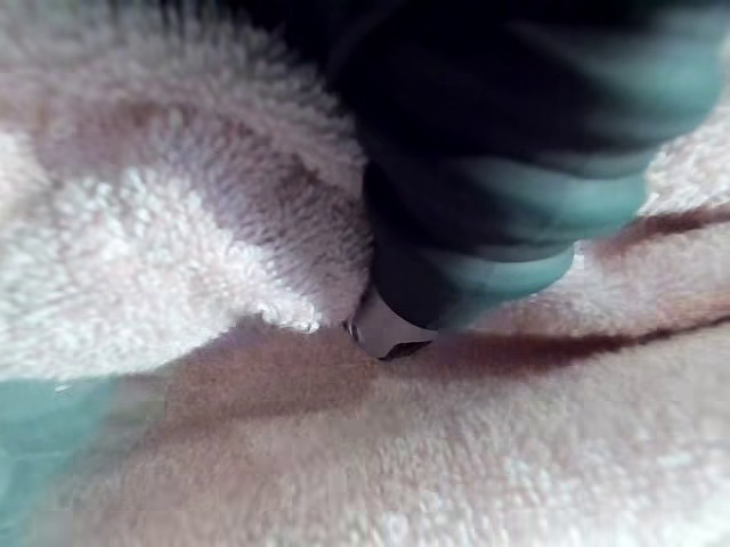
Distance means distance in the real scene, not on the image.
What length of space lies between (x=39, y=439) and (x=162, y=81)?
0.17m

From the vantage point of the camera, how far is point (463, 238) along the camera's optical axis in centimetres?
7.2

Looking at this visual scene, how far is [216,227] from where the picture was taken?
8.1cm

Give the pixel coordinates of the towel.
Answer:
(172, 262)

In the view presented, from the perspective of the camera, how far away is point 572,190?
0.06 m

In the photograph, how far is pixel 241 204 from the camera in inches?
3.18

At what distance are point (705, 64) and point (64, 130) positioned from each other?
12.3 cm

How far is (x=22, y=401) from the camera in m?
0.13

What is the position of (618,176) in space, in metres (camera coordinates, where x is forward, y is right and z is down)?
(0.064, 0.046, -0.020)

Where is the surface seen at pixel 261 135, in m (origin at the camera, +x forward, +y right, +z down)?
(0.076, -0.025, -0.033)

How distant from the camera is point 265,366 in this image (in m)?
0.11

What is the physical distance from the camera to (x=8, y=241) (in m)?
0.08

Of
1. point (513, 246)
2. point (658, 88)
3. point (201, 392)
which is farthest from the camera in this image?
point (201, 392)

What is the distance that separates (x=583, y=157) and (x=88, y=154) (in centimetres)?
10.3

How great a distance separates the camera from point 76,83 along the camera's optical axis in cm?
6.3

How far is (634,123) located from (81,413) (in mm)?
199

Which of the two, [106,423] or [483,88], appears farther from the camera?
[106,423]

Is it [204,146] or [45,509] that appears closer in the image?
[204,146]
